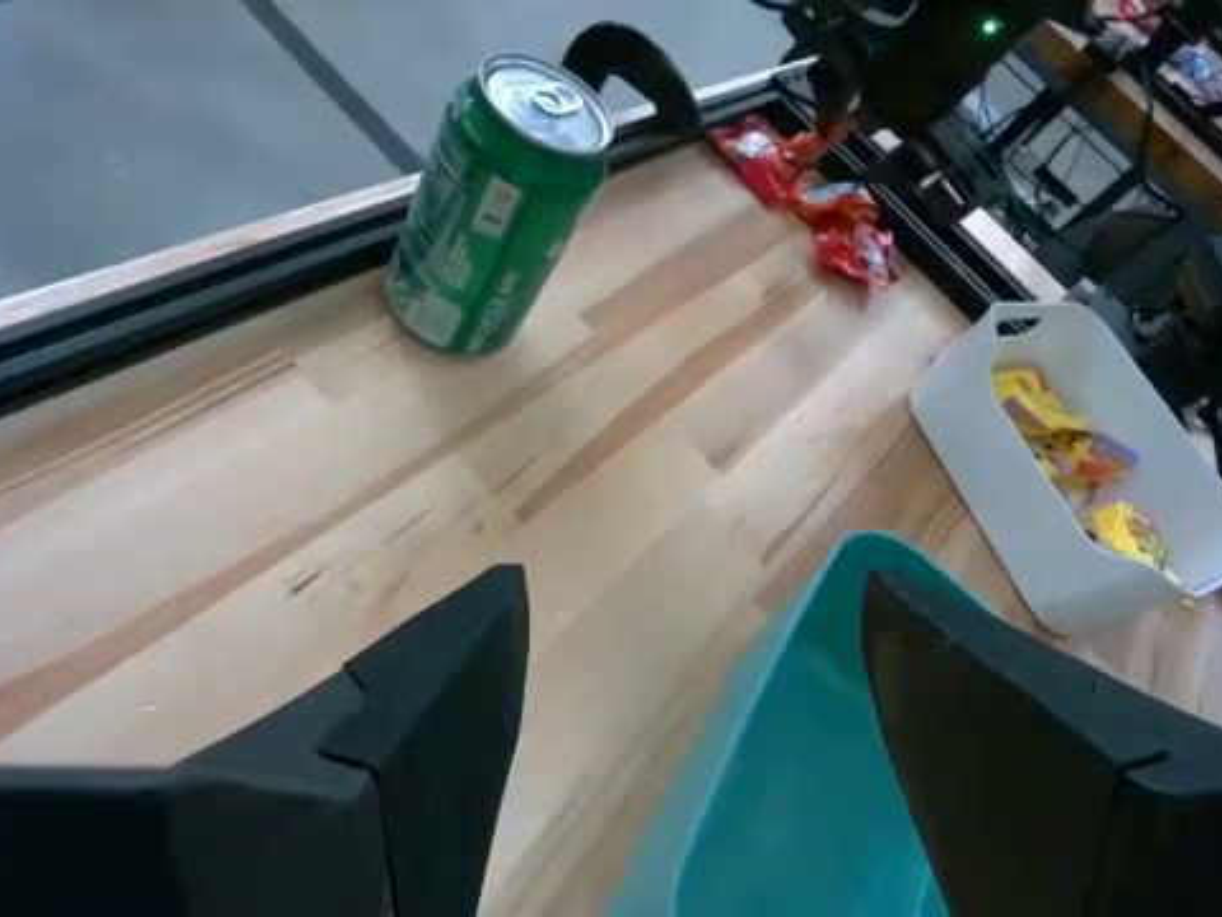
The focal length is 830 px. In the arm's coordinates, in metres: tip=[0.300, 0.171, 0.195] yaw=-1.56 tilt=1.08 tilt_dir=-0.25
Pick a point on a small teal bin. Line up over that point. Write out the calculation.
Small teal bin: pixel (780, 831)
Spot straight below the gripper: (374, 896)
Offset right in the image ≈ 0.155 m
Offset up in the image ≈ 0.036 m
Image right, in the arm's axes = (cos(yaw), sin(yaw)) = (cos(-1.56), sin(-1.56)) = (0.011, -1.000)
Image up, in the arm's axes = (-sin(yaw), cos(yaw)) = (1.000, 0.011)
Move = offset right × image right + offset up × image up = 0.155 × (0.011, -1.000) + 0.036 × (1.000, 0.011) = (0.038, -0.155) m
Goal = tip + move = (0.300, 0.171) + (0.038, -0.155) = (0.338, 0.016) m
Distance to move = √(0.038² + (-0.155)²) = 0.160 m
Lined up before the move (within 0.02 m)? 0.160 ≥ 0.02, so no
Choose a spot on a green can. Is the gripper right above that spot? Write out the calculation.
Green can: pixel (512, 174)
Spot straight below the gripper: (374, 896)
Offset right in the image ≈ -0.016 m (measured in the arm's xy plane; from this camera angle, the point appears right of the landing spot)
Offset up in the image ≈ 0.217 m
Image right, in the arm's axes = (cos(yaw), sin(yaw)) = (cos(-1.56), sin(-1.56)) = (0.011, -1.000)
Image up, in the arm's axes = (-sin(yaw), cos(yaw)) = (1.000, 0.011)
Move = offset right × image right + offset up × image up = -0.016 × (0.011, -1.000) + 0.217 × (1.000, 0.011) = (0.217, 0.018) m
Goal = tip + move = (0.300, 0.171) + (0.217, 0.018) = (0.517, 0.189) m
Distance to move = √(0.217² + 0.018²) = 0.218 m
Lined up (within 0.02 m)? 0.218 ≥ 0.02, so no
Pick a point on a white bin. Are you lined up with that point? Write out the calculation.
White bin: pixel (1090, 587)
Spot straight below the gripper: (374, 896)
Offset right in the image ≈ 0.348 m
Offset up in the image ≈ 0.174 m
Image right, in the arm's axes = (cos(yaw), sin(yaw)) = (cos(-1.56), sin(-1.56)) = (0.011, -1.000)
Image up, in the arm's axes = (-sin(yaw), cos(yaw)) = (1.000, 0.011)
Move = offset right × image right + offset up × image up = 0.348 × (0.011, -1.000) + 0.174 × (1.000, 0.011) = (0.178, -0.346) m
Goal = tip + move = (0.300, 0.171) + (0.178, -0.346) = (0.478, -0.175) m
Distance to move = √(0.178² + (-0.346)²) = 0.389 m
Lined up (within 0.02 m)? 0.389 ≥ 0.02, so no
